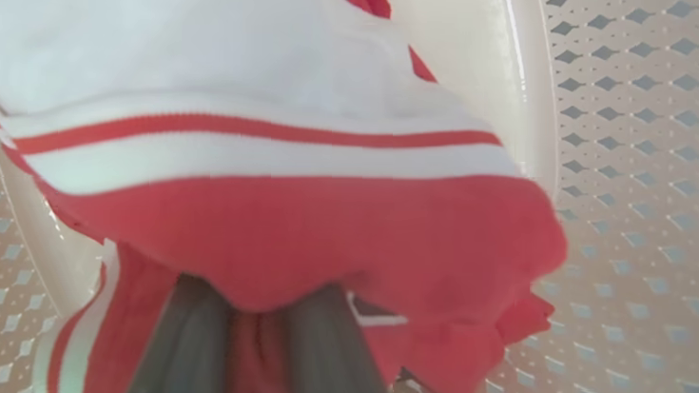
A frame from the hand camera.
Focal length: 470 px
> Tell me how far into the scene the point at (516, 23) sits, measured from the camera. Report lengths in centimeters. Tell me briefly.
The depth is 23.8 cm.
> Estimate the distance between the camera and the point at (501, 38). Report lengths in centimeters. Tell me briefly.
That's 23.9 cm.
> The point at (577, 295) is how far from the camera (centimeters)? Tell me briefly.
About 23.8 cm from the camera.
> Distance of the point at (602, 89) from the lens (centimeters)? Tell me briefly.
The point at (602, 89) sits about 22.9 cm away.
